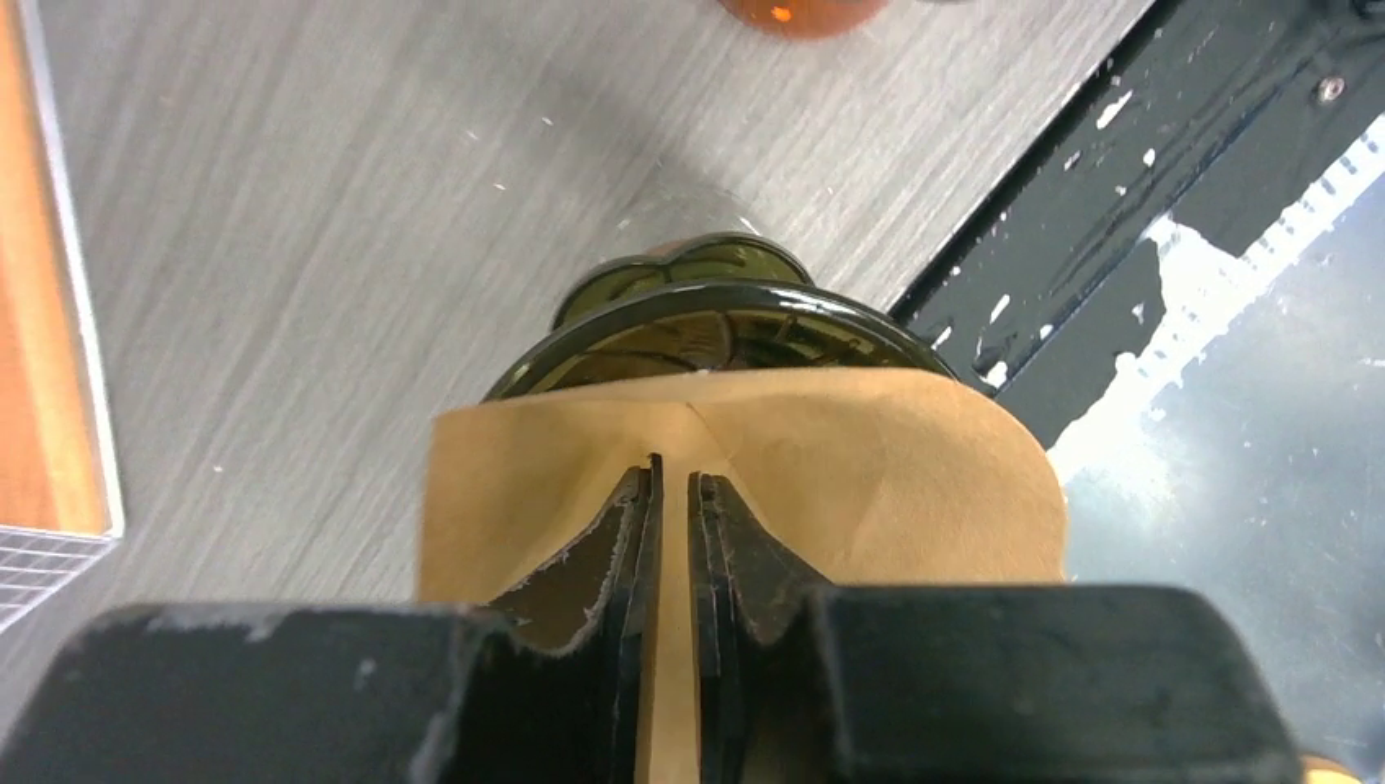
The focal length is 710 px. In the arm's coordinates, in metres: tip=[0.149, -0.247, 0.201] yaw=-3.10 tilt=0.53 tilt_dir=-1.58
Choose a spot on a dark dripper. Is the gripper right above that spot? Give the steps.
Dark dripper: pixel (721, 319)
Spot straight below the gripper: (677, 480)
Error right in the image ≈ 0.008 m
Error up in the image ≈ 0.039 m
Image right, in the arm's axes = (cos(yaw), sin(yaw)) = (cos(-3.10), sin(-3.10)) = (-0.999, -0.042)
Image up, in the arm's axes = (-sin(yaw), cos(yaw)) = (0.042, -0.999)
Move = error right × image right + error up × image up = 0.008 × (-0.999, -0.042) + 0.039 × (0.042, -0.999) = (-0.006, -0.039) m
Goal = tip + move = (0.149, -0.247) + (-0.006, -0.039) = (0.143, -0.286) m
Distance to move = √((-0.006)² + (-0.039)²) = 0.039 m
Lined up (within 0.02 m)? 0.039 ≥ 0.02, so no
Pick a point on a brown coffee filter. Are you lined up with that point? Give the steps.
Brown coffee filter: pixel (851, 474)
Spot straight below the gripper: (677, 480)
Error right in the image ≈ 0.031 m
Error up in the image ≈ 0.013 m
Image right, in the arm's axes = (cos(yaw), sin(yaw)) = (cos(-3.10), sin(-3.10)) = (-0.999, -0.042)
Image up, in the arm's axes = (-sin(yaw), cos(yaw)) = (0.042, -0.999)
Move = error right × image right + error up × image up = 0.031 × (-0.999, -0.042) + 0.013 × (0.042, -0.999) = (-0.030, -0.014) m
Goal = tip + move = (0.149, -0.247) + (-0.030, -0.014) = (0.119, -0.261) m
Distance to move = √((-0.030)² + (-0.014)²) = 0.033 m
Lined up (within 0.02 m)? 0.033 ≥ 0.02, so no
